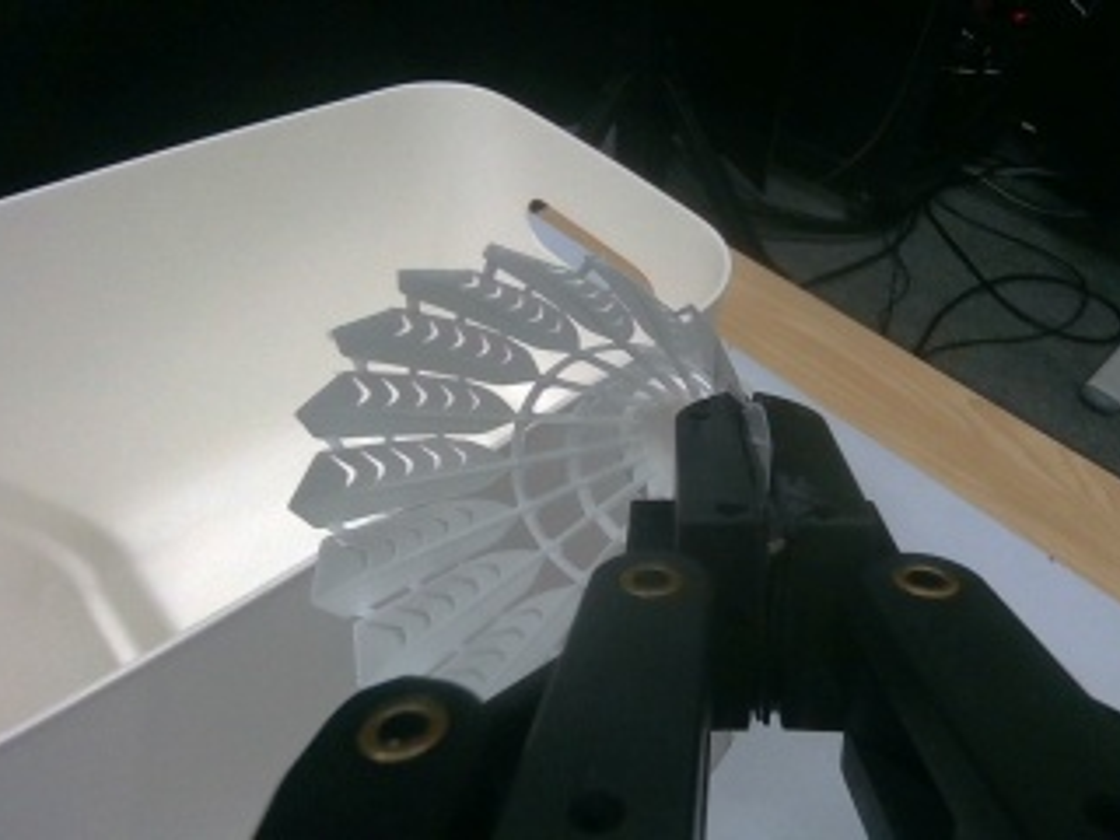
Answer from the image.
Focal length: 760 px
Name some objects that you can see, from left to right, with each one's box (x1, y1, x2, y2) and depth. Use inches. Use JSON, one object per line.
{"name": "black cable", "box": [749, 196, 910, 242], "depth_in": 62.5}
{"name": "black cable", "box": [878, 214, 917, 336], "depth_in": 60.5}

